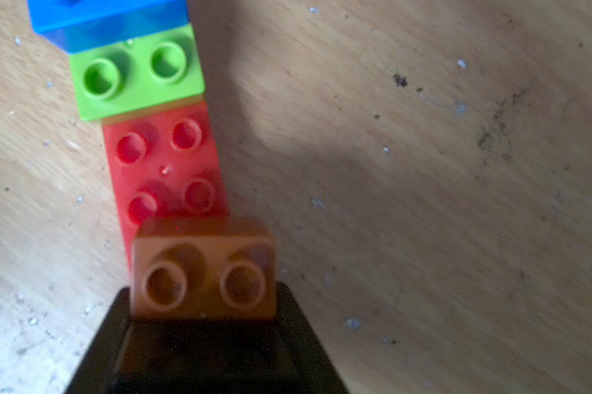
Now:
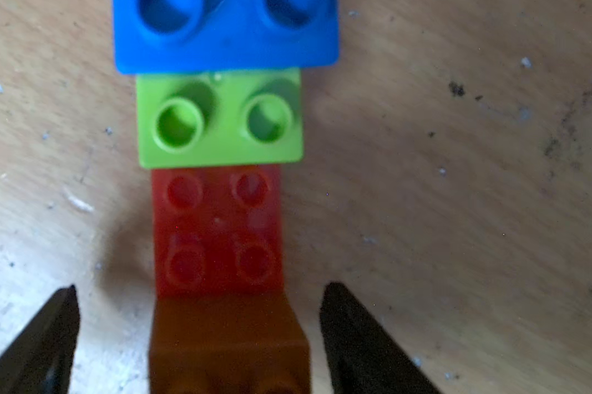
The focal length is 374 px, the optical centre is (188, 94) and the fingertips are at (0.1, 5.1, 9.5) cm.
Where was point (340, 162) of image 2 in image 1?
[295, 132]
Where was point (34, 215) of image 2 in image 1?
[31, 149]
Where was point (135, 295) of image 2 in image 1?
[107, 229]
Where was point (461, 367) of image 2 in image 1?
[397, 333]
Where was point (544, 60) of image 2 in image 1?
[477, 63]
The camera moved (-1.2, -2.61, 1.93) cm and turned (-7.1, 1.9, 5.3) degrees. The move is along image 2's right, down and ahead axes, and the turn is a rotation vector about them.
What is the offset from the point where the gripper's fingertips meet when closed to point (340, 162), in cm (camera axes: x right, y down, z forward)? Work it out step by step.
Match in image 1: (295, 132)
Lens distortion: small
Without the rotation = (295, 132) rotated by (7.1, -1.9, -5.3) degrees = (282, 76)
Disparity in y = 76 − 162 = -86 px
Pixels from centre = 76 − 94 = -18 px
Depth = (focal length × move down − pixels from centre × move ahead) ÷ disparity = (374 × (-2.61) − (-18) × 1.93) ÷ (-86) = (-976.14 − (-34.74)) ÷ (-86) = -941.4 ÷ (-86) = 10.9 cm
Right of the camera = (x − centre x) × depth ÷ focal length = (340 − 188) × 10.9 ÷ 374 = 4.4 cm
Down from the camera = (y − centre y) × depth ÷ focal length = (162 − 94) × 10.9 ÷ 374 = 2.0 cm
From the fingertips = (right, down, depth) − fingertips = (4.4, 2.0, 10.9) − (0.1, 5.1, 9.5) = (4.3, -3.1, 1.4) cm
Between the fingers? no
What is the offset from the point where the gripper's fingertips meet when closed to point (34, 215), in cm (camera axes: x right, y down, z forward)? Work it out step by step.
Match in image 1: (31, 149)
Lens distortion: small
Without the rotation = (31, 149) rotated by (7.1, -1.9, -5.3) degrees = (22, 118)
Disparity in y = 118 − 215 = -97 px
Pixels from centre = 118 − 94 = 24 px
Depth = (focal length × move down − pixels from centre × move ahead) ÷ disparity = (374 × (-2.61) − 24 × 1.93) ÷ (-97) = (-976.14 − 46.32) ÷ (-97) = -1022.46 ÷ (-97) = 10.5 cm
Right of the camera ≈ -4.3 cm
Down from the camera ≈ 3.2 cm
From the fingertips = (right, down, depth) − fingertips = (-4.3, 3.2, 10.5) − (0.1, 5.1, 9.5) = (-4.4, -1.9, 1.0) cm
Between the fingers? no
